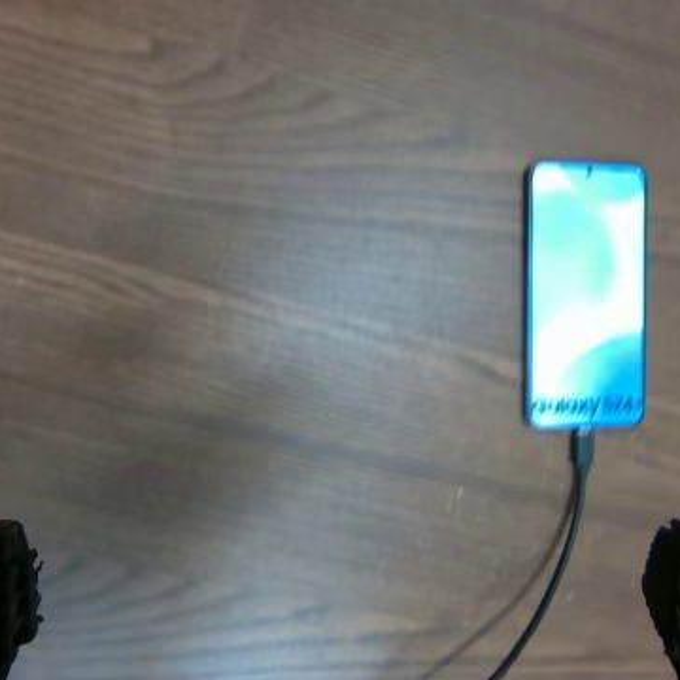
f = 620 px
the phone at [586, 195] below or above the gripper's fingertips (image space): above
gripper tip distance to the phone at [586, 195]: 332 millimeters
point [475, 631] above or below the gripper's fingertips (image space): below
